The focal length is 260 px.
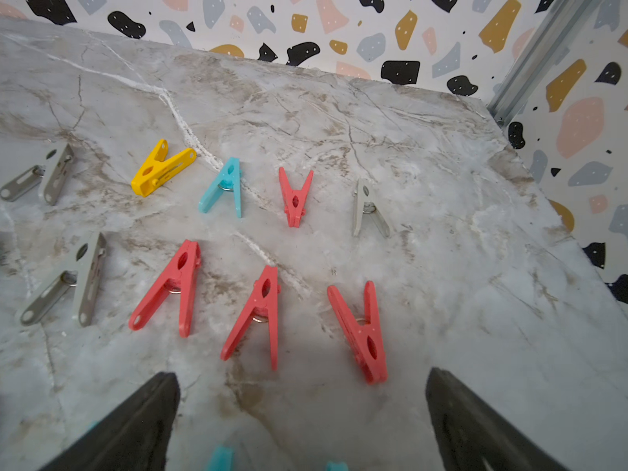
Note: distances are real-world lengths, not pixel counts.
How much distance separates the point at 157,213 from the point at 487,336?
0.791ft

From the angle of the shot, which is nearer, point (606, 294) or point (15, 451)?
point (15, 451)

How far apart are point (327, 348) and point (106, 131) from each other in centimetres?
25.6

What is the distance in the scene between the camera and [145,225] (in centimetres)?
18.2

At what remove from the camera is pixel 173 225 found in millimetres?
186

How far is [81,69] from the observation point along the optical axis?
27.9 cm

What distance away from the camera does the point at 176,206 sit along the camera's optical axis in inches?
7.73

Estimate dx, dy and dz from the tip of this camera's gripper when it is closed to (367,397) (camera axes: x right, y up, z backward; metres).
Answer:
(0.032, -0.032, -0.050)

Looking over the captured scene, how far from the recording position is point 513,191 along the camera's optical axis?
0.276 meters

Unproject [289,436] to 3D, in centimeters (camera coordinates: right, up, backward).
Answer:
(-1.2, -9.1, -12.9)

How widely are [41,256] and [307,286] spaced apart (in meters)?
0.167

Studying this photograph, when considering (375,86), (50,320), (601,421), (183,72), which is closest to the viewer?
(50,320)

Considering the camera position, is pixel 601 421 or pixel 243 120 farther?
pixel 243 120

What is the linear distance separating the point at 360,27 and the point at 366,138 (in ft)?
0.583

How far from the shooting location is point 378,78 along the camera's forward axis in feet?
1.323

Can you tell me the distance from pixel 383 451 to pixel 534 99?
1.555 ft

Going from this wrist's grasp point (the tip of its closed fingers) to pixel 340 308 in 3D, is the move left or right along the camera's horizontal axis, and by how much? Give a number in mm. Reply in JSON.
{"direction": "right", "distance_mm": 19}

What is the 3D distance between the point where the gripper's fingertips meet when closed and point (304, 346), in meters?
0.060

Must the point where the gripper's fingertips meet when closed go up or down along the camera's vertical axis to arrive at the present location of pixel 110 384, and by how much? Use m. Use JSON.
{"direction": "down", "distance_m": 0.019}

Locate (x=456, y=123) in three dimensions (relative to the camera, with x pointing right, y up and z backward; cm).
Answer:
(18.0, 13.2, -34.1)

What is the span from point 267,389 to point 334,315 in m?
0.055

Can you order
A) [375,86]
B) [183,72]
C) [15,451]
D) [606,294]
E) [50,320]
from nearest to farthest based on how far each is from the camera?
[15,451]
[50,320]
[606,294]
[183,72]
[375,86]

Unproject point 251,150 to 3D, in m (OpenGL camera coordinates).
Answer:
(-0.059, 0.074, -0.246)

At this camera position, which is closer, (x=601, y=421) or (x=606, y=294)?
(x=601, y=421)

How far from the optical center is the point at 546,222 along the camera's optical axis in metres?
0.256

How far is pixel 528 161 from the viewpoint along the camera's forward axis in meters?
0.387

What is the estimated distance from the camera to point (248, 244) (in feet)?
0.615
